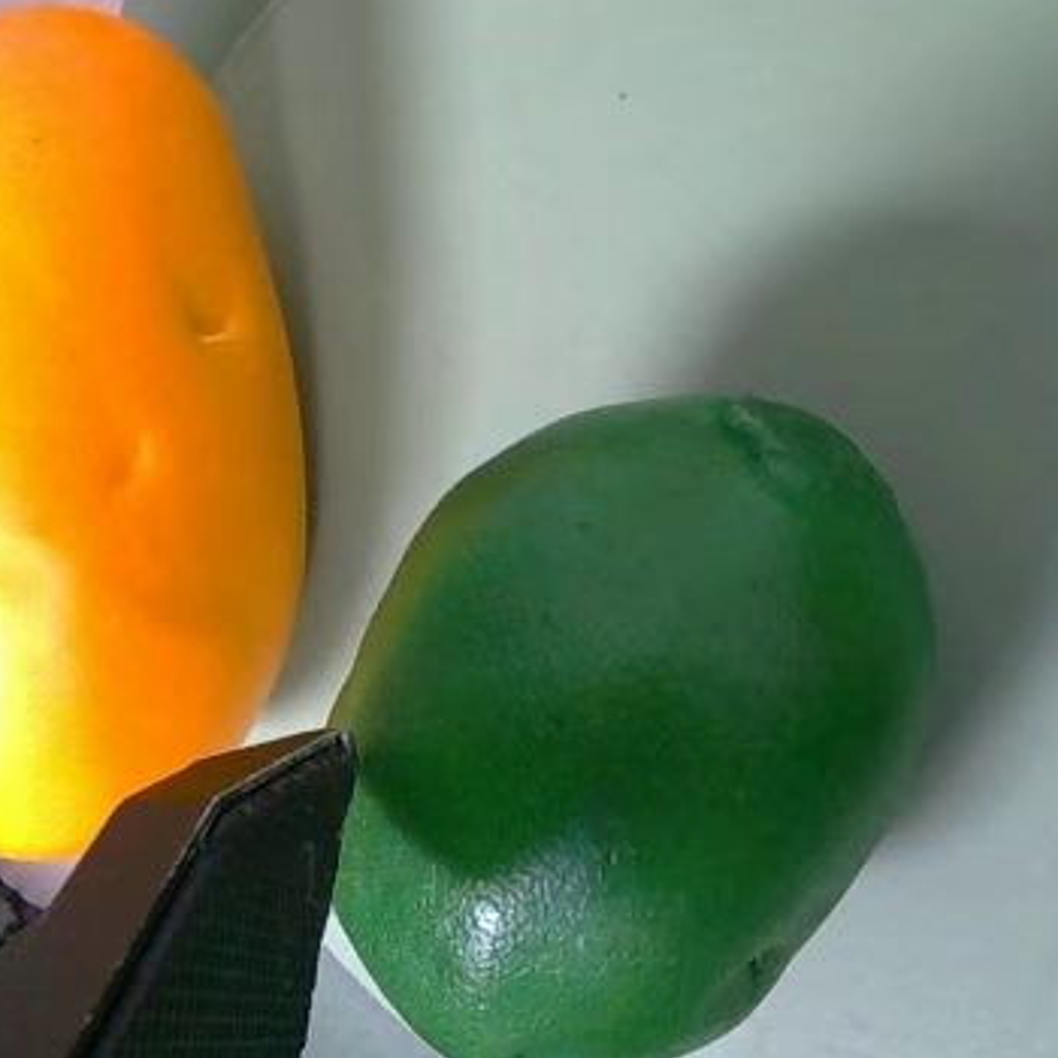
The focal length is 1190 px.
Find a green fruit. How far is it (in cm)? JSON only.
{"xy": [642, 730], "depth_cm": 9.4}
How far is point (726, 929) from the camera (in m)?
0.10
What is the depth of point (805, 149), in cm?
12.1
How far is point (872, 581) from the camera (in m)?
0.10
